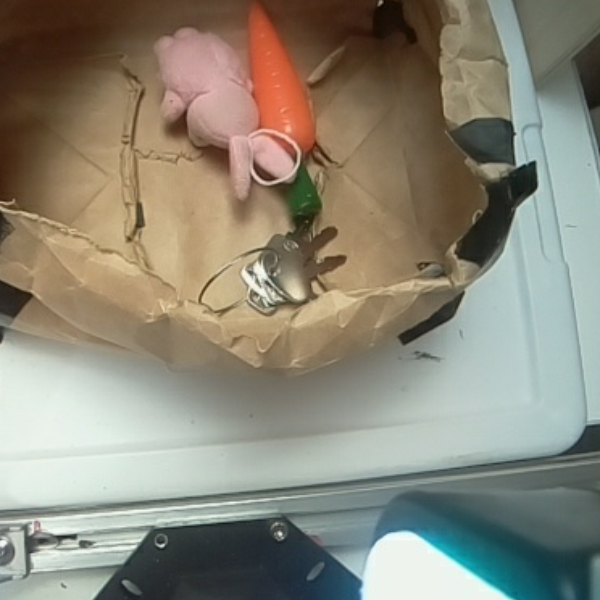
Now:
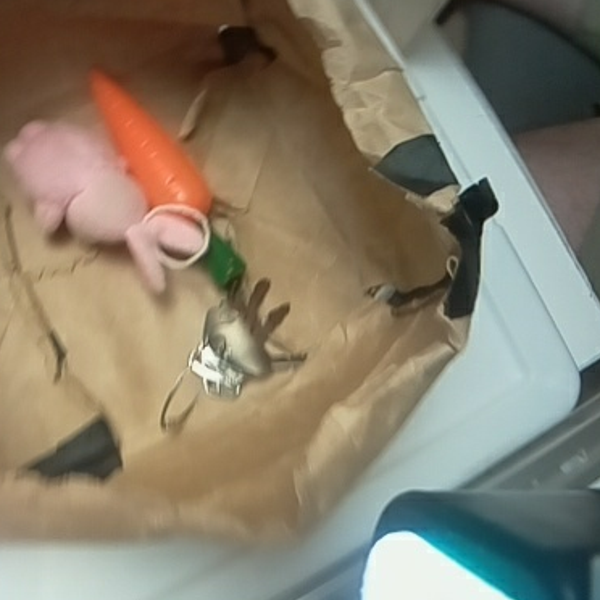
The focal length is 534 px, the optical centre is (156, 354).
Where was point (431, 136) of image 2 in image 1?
[508, 121]
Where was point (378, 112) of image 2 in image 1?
[470, 88]
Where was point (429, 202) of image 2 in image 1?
[482, 169]
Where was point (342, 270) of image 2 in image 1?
[405, 245]
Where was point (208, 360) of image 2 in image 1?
[258, 273]
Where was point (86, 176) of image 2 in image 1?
[215, 81]
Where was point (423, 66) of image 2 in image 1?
[551, 103]
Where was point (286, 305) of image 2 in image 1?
[343, 257]
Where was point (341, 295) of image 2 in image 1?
[394, 267]
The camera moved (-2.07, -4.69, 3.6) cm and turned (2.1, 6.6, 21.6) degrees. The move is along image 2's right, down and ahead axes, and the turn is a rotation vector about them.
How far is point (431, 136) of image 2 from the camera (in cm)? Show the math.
Same point in image 1: (508, 121)
Lens distortion: too large to triangulate
Depth by eye ≈ 16.7 cm
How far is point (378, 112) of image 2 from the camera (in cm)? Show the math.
Same point in image 1: (470, 88)
Lens distortion: too large to triangulate
Depth by eye ≈ 17.1 cm
